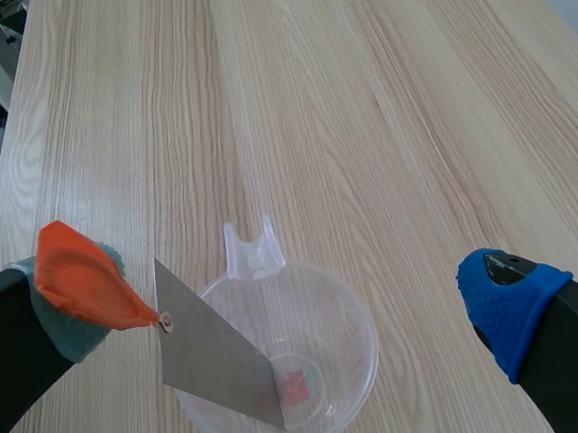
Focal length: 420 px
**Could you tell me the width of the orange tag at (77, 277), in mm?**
~15 millimeters.

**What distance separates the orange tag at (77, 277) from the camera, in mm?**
~85 millimeters.

